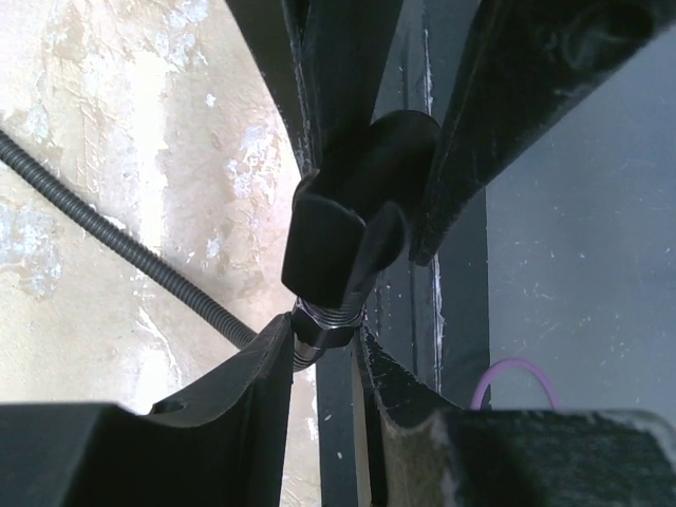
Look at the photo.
distance camera to the surface at column 540, row 334 = 36 cm
distance camera to the surface at column 385, row 396 = 8 cm
distance camera to the surface at column 189, row 121 = 30 cm
distance camera to the surface at column 325, row 470 = 32 cm
